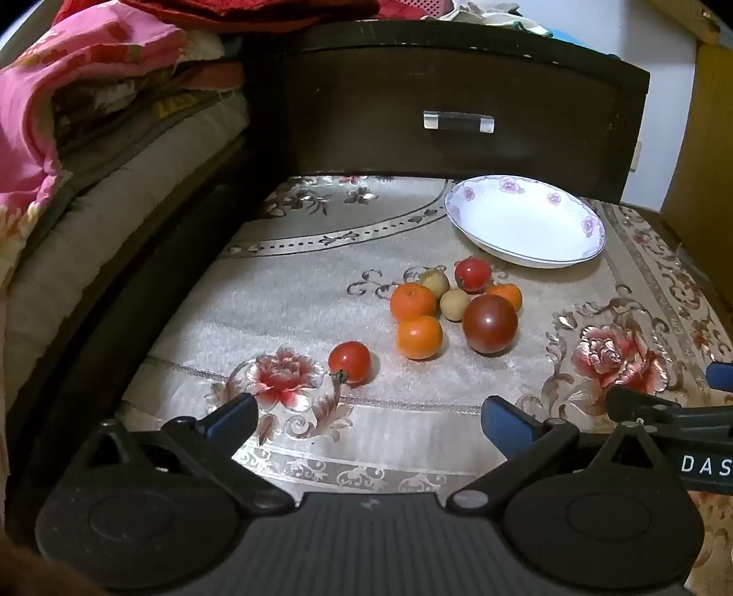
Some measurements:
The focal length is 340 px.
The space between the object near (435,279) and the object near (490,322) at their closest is 38 millimeters.
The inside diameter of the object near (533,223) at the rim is 167 millimeters.
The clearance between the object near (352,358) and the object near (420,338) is 21 millimeters.
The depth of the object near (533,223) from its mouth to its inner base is 28 millimeters.
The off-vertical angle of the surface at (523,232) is 87 degrees.
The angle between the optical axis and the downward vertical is 47 degrees.
